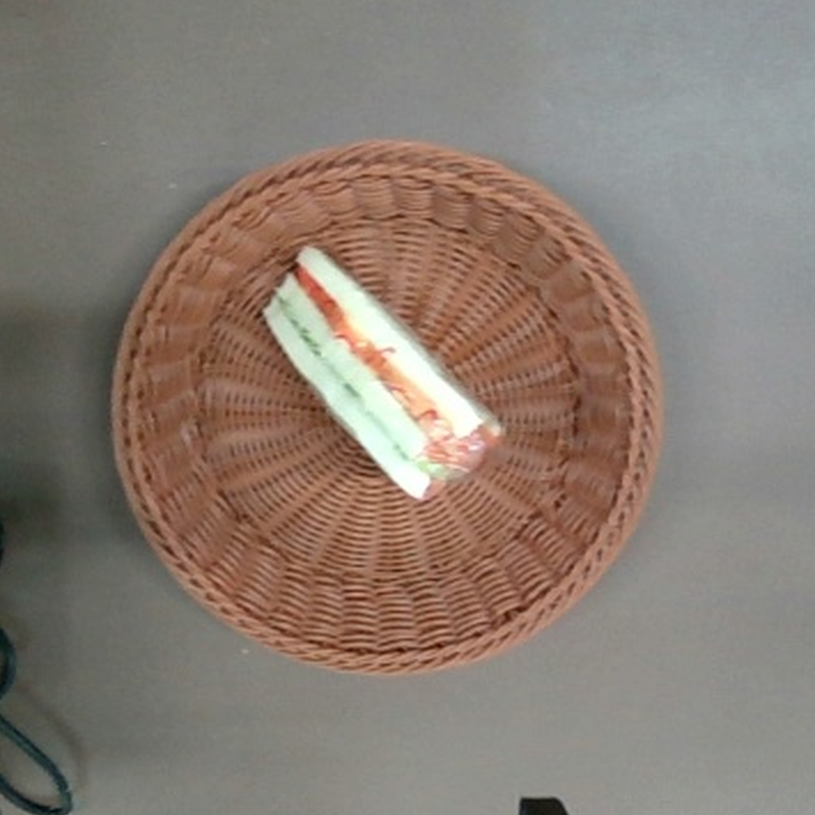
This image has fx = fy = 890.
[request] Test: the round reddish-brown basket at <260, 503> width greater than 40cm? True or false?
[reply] False
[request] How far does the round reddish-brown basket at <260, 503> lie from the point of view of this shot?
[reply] I'd estimate 53.6cm.
